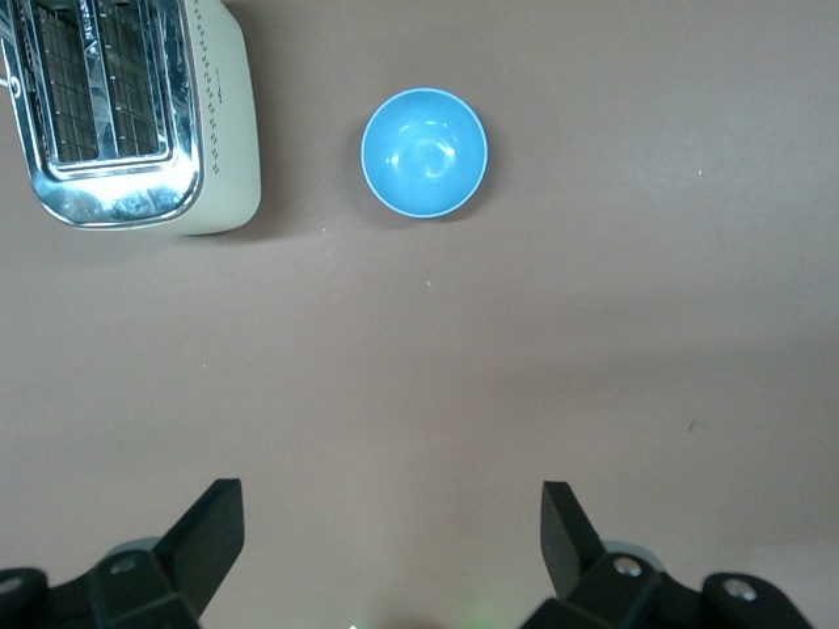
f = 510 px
In reality, the blue bowl is 14 cm wide.
The camera's distance to the blue bowl comes out to 57 cm.
